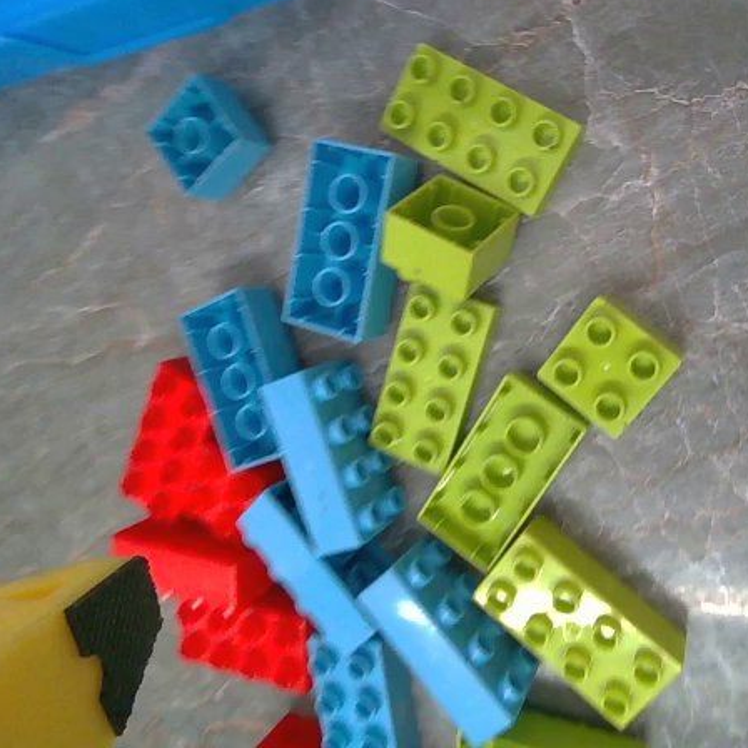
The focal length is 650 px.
width (the green lego @ (548,590))	3.5 cm
width (the green brick @ (448,234))	4.0 cm
width (the yellow-green lego @ (510,146))	3.1 cm
real length of the green lego @ (548,590)	6.2 cm
Distance (the yellow-green lego @ (510,146), the green lego @ (548,590))	14.5 cm
